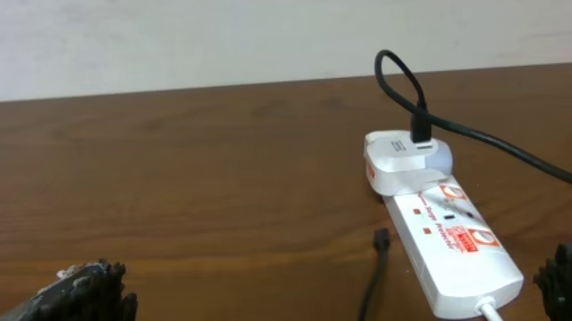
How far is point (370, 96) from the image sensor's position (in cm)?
53.6

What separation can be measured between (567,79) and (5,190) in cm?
68.1

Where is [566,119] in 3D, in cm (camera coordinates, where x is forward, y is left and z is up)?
(46.9, -32.8, 4.8)

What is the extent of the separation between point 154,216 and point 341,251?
0.159 metres

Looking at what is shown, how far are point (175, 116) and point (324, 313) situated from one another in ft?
1.043

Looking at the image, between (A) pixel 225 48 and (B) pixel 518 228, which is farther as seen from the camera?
(A) pixel 225 48

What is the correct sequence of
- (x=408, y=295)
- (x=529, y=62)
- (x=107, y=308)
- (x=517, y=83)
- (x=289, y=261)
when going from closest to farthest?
(x=107, y=308), (x=408, y=295), (x=289, y=261), (x=517, y=83), (x=529, y=62)

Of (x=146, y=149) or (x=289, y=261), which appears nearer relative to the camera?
(x=289, y=261)

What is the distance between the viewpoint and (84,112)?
1.746 feet

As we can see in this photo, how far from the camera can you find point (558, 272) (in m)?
0.084

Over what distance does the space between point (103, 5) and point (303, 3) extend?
0.843 feet

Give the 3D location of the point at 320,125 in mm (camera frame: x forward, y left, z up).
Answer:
(480, -39, 40)

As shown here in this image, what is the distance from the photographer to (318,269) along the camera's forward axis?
0.310 meters

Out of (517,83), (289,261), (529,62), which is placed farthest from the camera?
(529,62)

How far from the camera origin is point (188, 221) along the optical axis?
36.0cm

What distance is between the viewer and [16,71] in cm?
59.6

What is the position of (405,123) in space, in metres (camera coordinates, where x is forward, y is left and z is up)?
(0.477, -0.137, 0.043)

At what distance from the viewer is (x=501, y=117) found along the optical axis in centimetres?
47.5

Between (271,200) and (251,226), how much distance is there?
0.035 m

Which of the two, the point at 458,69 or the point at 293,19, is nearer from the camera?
the point at 293,19

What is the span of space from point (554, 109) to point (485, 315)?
351 millimetres

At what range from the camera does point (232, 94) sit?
1.836 ft

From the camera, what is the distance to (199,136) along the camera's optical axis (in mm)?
473
